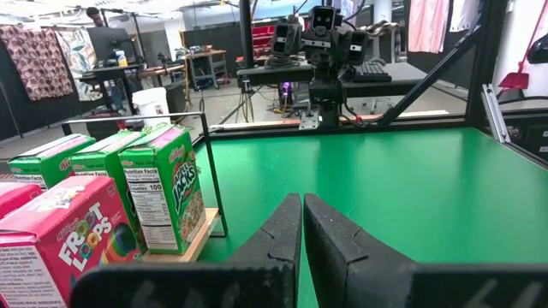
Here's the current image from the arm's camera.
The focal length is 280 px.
**Is the spot at (235, 47) at less than 4 metres from the camera?**
no

**Does the camera see the spot at (118, 236) from a shorter distance than the spot at (122, 46)?**
yes

**Seen from the camera, which is farther off, the spot at (94, 289) or the spot at (111, 36)?**
the spot at (111, 36)

**Tell me the distance from the viewpoint to the spot at (229, 131). Use m.**
0.85 metres

**Could you estimate how far the spot at (125, 61) is from the camera in m?**
3.99 metres

**distance the spot at (125, 61) and the spot at (94, 289)
Use m.**
4.72 metres

